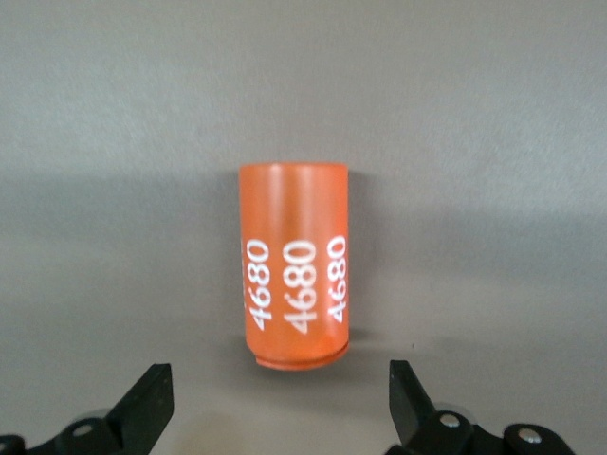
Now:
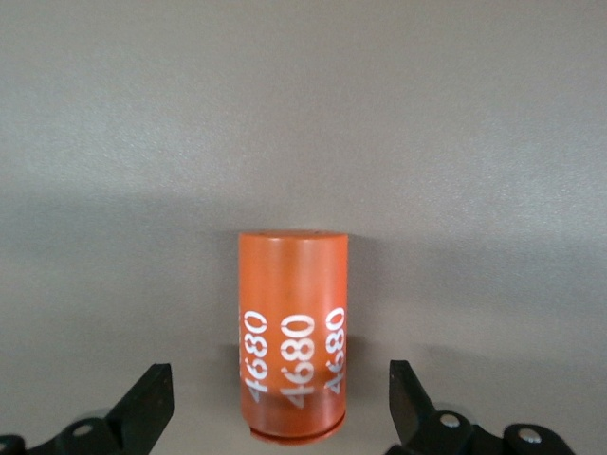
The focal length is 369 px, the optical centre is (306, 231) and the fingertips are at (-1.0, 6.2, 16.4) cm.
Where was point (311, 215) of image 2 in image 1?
[311, 153]
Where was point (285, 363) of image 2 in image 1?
[287, 290]
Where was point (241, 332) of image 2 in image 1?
[244, 264]
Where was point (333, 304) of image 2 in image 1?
[334, 232]
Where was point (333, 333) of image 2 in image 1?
[334, 261]
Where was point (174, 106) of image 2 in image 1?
[169, 44]
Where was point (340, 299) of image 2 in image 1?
[341, 227]
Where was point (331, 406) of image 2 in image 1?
[335, 332]
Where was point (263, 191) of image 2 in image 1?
[262, 129]
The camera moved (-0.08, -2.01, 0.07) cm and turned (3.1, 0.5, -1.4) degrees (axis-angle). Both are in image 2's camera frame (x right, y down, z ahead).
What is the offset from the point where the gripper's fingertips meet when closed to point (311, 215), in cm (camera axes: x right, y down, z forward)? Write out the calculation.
Match in image 1: (311, 153)
Lens distortion: small
Without the rotation = (311, 153) rotated by (-3.1, -0.5, 1.4) degrees = (309, 174)
Parallax in y = 174 − 215 = -41 px
Pixels from centre = 174 − 231 = -57 px
Depth = (focal length × move down − pixels from centre × move ahead) ÷ parallax = (369 × (-2.01) − (-57) × 0.07) ÷ (-41) = (-741.69 − (-3.99)) ÷ (-41) = -737.7 ÷ (-41) = 18.0 cm
Right of the camera = (x − centre x) × depth ÷ focal length = (311 − 306) × 18.0 ÷ 369 = 0.2 cm
Down from the camera = (y − centre y) × depth ÷ focal length = (215 − 231) × 18.0 ÷ 369 = -0.8 cm
Offset = (right, down, depth) − fingertips = (0.2, -0.8, 18.0) − (-1.0, 6.2, 16.4) = (1.2, -7.0, 1.6) cm
Between the fingers? no
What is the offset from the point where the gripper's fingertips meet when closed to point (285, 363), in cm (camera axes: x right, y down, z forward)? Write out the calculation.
Match in image 1: (287, 290)
Lens distortion: small
Without the rotation = (287, 290) rotated by (-3.1, -0.5, 1.4) degrees = (282, 310)
Parallax in y = 310 − 363 = -53 px
Pixels from centre = 310 − 231 = 79 px
Depth = (focal length × move down − pixels from centre × move ahead) ÷ parallax = (369 × (-2.01) − 79 × 0.07) ÷ (-53) = (-741.69 − 5.53) ÷ (-53) = -747.22 ÷ (-53) = 14.1 cm
Right of the camera = (x − centre x) × depth ÷ focal length = (285 − 306) × 14.1 ÷ 369 = -0.8 cm
Down from the camera = (y − centre y) × depth ÷ focal length = (363 − 231) × 14.1 ÷ 369 = 5.0 cm
Offset = (right, down, depth) − fingertips = (-0.8, 5.0, 14.1) − (-1.0, 6.2, 16.4) = (0.2, -1.2, -2.3) cm
Between the fingers? maybe
